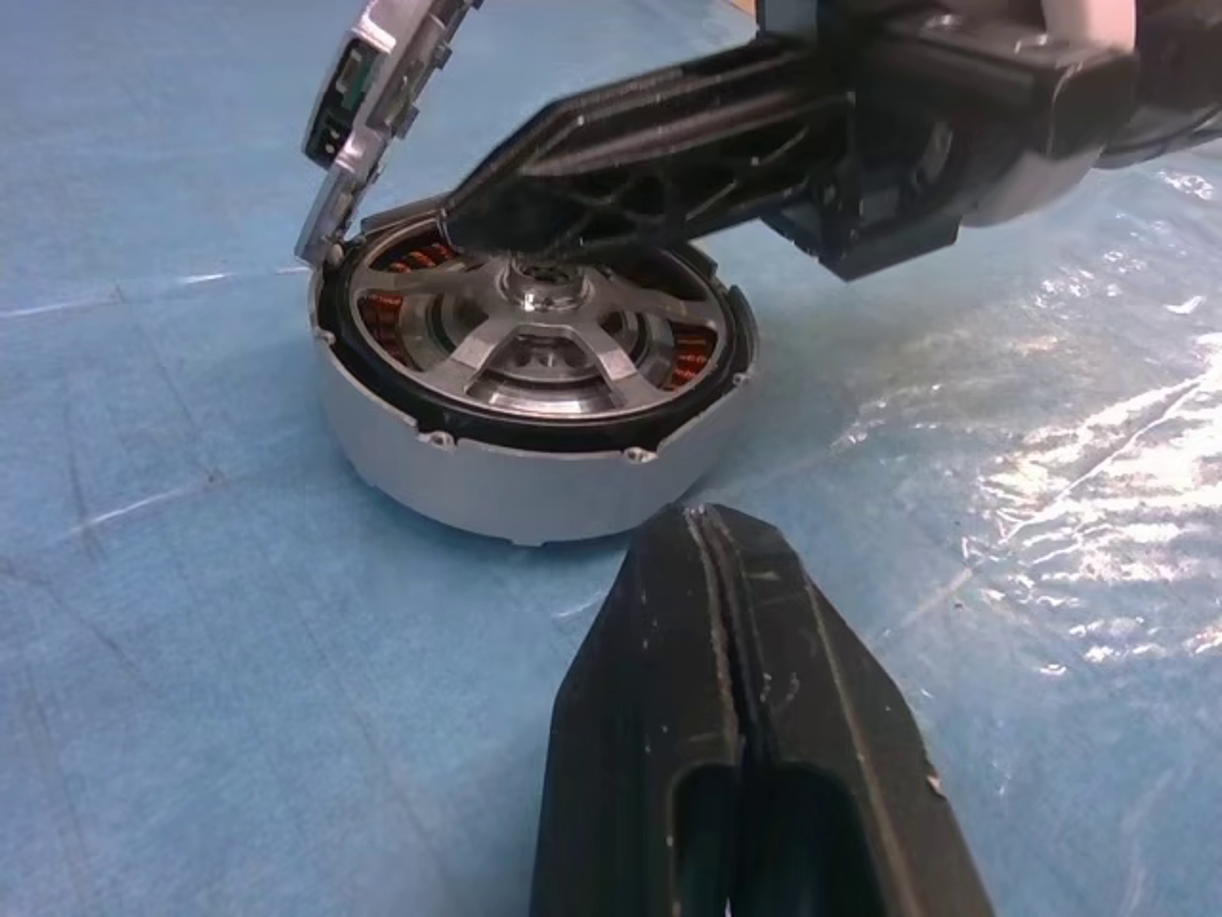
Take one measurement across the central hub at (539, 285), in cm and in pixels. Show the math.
Real size: about 1.7 cm
Opposite edges: (505, 285), (587, 285)
Apparent size = 587 - 505 = 82 px
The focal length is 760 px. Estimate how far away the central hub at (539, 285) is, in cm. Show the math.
Distance = focal length * real size / apparent size = 760 * 1.7 / 82 = 15.8 cm
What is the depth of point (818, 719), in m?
0.060
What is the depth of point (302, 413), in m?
0.160
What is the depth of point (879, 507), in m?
0.172
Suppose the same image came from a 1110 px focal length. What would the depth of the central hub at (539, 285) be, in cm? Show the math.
Distance = focal length * real size / apparent size = 1110 * 1.7 / 82 = 23.0 cm
